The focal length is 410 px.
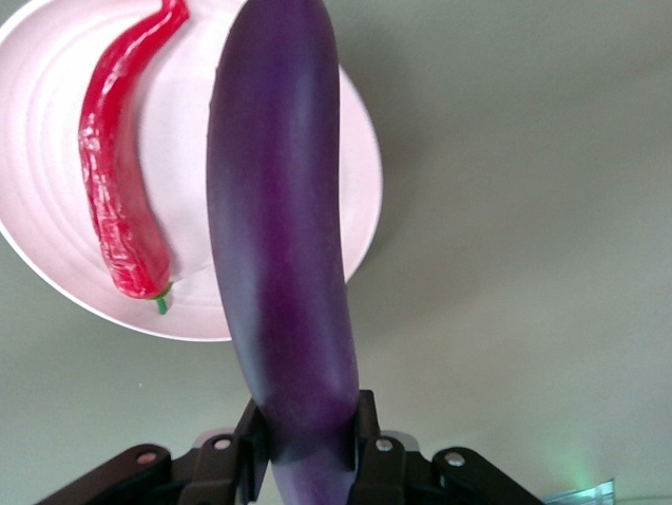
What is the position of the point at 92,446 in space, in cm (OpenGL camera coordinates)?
(-20.9, -16.6, -34.7)

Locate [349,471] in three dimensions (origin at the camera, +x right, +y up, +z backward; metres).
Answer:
(0.005, -0.072, -0.133)

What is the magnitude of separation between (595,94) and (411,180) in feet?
0.370

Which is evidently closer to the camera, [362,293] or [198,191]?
[198,191]

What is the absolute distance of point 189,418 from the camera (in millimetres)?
341

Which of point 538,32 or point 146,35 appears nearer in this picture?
point 146,35

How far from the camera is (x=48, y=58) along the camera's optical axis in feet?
0.596

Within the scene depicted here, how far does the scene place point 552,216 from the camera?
27.0 centimetres

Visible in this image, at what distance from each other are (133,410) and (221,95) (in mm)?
309

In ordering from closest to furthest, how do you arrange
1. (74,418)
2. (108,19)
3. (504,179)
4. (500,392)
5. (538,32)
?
(108,19), (538,32), (504,179), (74,418), (500,392)

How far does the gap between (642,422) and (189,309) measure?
462 mm

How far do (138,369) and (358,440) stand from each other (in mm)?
241

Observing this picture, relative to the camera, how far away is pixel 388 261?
27.6 centimetres

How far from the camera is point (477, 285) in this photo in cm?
29.6

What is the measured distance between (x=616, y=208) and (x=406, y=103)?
0.548 feet

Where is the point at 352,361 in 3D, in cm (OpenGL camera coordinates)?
(0.5, -3.5, -13.1)

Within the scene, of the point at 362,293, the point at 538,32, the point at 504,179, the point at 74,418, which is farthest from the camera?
the point at 74,418

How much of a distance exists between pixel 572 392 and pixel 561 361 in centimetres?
5.1

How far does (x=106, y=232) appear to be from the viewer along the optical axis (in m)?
0.213

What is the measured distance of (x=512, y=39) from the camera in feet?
0.690

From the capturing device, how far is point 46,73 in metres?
0.186

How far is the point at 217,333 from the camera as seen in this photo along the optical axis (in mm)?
263

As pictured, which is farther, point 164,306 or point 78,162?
point 164,306
